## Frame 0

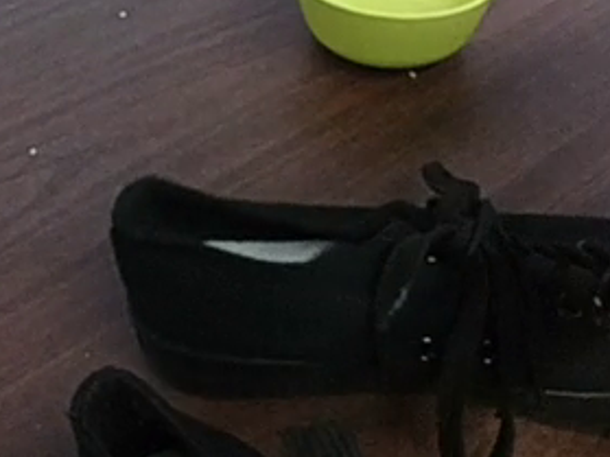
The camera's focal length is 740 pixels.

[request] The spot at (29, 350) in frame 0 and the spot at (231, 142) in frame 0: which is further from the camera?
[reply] The spot at (231, 142) in frame 0 is deeper.
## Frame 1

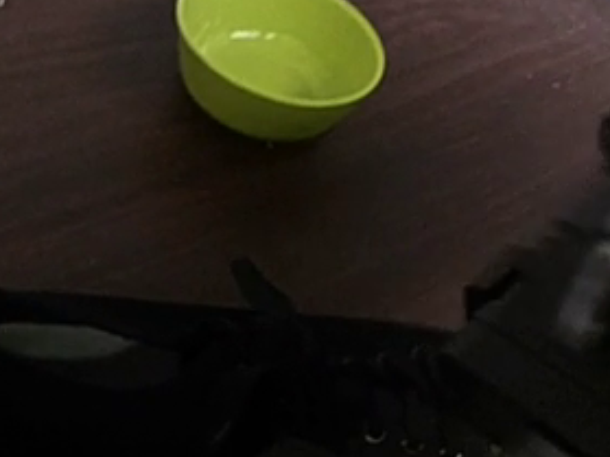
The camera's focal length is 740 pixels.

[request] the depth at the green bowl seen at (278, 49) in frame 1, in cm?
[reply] That's 41.7 cm.
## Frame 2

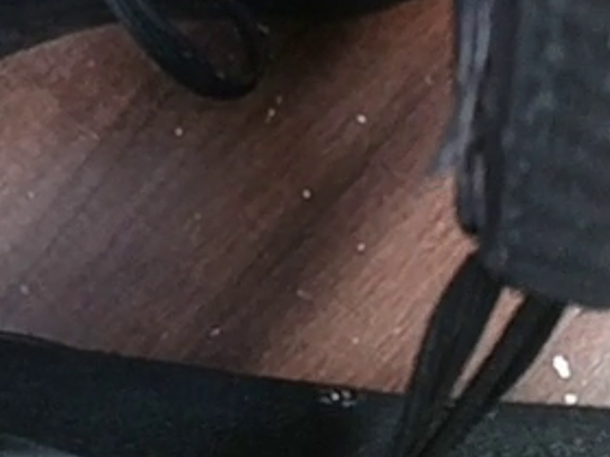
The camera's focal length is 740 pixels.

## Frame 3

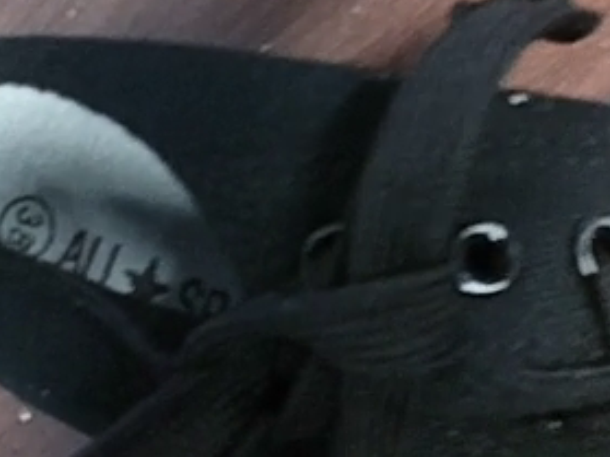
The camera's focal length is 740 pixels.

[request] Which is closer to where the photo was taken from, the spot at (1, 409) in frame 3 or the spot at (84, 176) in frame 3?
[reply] Closer: the spot at (84, 176) in frame 3
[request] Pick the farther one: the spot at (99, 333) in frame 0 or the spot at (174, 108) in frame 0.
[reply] The spot at (174, 108) in frame 0, it's more distant.
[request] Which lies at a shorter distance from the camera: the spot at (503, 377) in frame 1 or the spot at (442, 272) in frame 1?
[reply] The spot at (503, 377) in frame 1 is closer.
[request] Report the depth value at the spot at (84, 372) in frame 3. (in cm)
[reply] 10.7 cm from the camera.
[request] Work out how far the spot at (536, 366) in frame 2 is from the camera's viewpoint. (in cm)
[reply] 14.9 cm, roughly.
